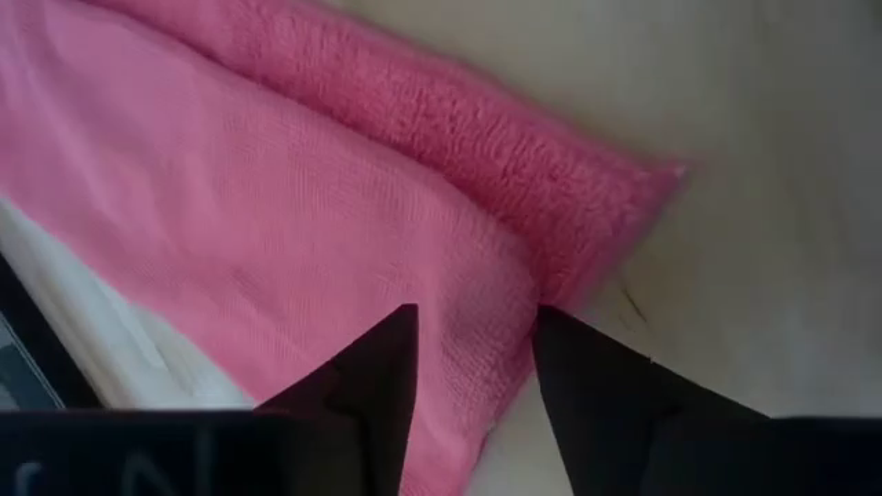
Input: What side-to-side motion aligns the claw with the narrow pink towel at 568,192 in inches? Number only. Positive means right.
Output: 0.7
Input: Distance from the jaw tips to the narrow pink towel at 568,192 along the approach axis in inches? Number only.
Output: 0.2
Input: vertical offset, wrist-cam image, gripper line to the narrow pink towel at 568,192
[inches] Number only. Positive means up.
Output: 1.3
